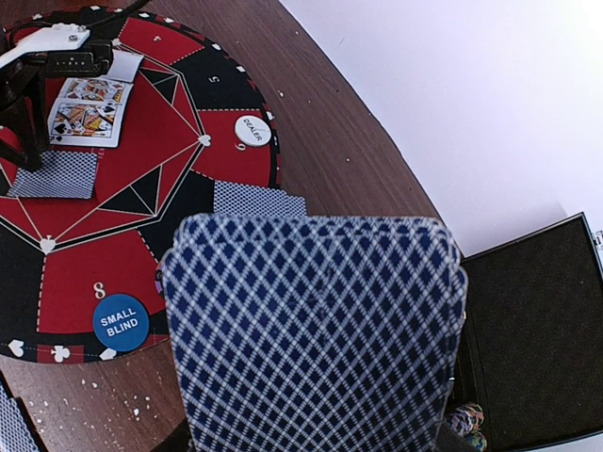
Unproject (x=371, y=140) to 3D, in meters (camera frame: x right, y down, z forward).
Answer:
(0.109, -0.135, 0.508)

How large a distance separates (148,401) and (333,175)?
1.122 feet

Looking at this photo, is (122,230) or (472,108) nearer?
(122,230)

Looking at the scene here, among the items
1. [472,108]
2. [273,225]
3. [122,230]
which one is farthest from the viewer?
[472,108]

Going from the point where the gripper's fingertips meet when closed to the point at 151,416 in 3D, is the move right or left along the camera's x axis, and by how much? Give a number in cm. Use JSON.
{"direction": "left", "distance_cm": 12.8}

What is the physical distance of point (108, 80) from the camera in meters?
0.301

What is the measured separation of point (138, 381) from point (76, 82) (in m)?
0.324

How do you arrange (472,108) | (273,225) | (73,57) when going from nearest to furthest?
(273,225), (73,57), (472,108)

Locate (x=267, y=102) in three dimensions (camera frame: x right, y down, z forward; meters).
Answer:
(-0.054, -0.169, 0.423)

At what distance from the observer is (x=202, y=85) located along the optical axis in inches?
14.75

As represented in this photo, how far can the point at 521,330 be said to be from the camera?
343 mm

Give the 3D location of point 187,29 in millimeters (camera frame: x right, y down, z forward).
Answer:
(-181, -297, 407)

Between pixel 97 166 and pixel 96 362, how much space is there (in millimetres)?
183

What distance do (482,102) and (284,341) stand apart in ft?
1.635

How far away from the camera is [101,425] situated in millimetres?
183

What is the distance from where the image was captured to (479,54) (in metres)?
0.391

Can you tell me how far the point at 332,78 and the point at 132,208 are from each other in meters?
0.418

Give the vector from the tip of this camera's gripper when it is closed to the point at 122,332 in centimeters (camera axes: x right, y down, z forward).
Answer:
(-15.0, 3.4, 12.8)

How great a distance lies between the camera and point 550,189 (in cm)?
38.1

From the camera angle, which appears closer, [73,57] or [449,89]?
[73,57]

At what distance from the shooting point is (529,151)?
388 millimetres

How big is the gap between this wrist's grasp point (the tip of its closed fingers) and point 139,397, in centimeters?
20.0

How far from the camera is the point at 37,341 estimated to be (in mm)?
181

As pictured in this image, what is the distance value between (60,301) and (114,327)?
52mm

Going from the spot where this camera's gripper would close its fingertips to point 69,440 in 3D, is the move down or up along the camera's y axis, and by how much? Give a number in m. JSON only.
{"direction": "down", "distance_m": 0.117}

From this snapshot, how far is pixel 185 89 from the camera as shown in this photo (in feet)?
1.173

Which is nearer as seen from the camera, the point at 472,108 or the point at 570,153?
the point at 570,153
